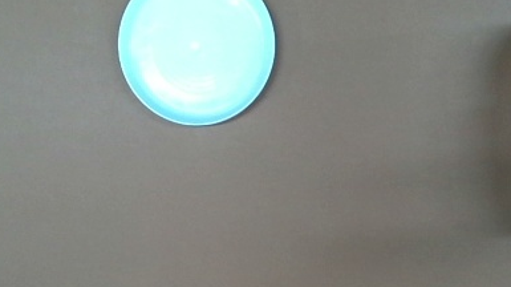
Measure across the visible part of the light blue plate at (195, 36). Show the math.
Actual size ≈ 18.5 cm
Opposite edges: (118, 45), (274, 45)
Size in the image = 274 - 118 = 156 px
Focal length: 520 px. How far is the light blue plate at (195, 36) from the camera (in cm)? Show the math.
Distance from the camera = focal length * actual size / size in the image = 520 * 18.5 / 156 = 61.7 cm
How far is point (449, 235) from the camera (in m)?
0.644
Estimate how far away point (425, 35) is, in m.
0.612
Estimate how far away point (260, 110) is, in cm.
63.1
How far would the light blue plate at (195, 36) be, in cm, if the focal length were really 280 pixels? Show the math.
Distance from the camera = focal length * actual size / size in the image = 280 * 18.5 / 156 = 33.2 cm
